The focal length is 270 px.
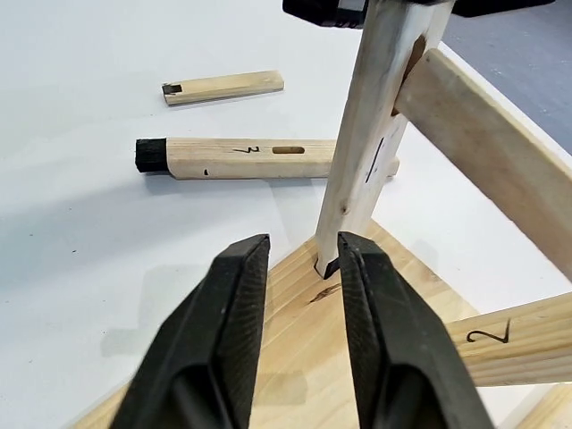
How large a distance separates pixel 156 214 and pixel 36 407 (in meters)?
0.145

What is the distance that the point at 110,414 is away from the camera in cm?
16.0

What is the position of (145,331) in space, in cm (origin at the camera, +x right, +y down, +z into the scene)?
(-10.4, 7.1, 18.6)

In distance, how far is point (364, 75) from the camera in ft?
0.357

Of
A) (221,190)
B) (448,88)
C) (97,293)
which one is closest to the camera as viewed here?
(448,88)

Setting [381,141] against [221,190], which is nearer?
[381,141]

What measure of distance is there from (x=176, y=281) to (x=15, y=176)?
179 mm

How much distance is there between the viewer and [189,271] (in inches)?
8.33

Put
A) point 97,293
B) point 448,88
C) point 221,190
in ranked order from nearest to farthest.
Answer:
point 448,88 → point 97,293 → point 221,190

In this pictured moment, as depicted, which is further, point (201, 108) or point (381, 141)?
point (201, 108)

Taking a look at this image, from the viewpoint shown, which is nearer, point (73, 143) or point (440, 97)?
point (440, 97)

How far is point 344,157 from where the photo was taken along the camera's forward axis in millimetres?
135

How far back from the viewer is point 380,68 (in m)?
0.105

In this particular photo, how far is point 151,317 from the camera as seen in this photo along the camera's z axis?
191 millimetres

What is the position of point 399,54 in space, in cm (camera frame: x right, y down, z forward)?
(3.8, -6.4, 10.1)

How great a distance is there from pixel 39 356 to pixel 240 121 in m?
0.263

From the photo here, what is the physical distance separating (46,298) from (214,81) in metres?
0.267

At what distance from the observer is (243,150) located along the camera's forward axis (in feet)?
0.841

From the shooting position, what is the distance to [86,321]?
0.185m

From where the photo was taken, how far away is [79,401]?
0.162 metres

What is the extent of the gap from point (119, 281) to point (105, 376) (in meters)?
0.063

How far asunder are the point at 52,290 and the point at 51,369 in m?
0.054

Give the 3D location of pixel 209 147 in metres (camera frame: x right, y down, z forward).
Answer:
(-0.081, -0.075, 0.254)
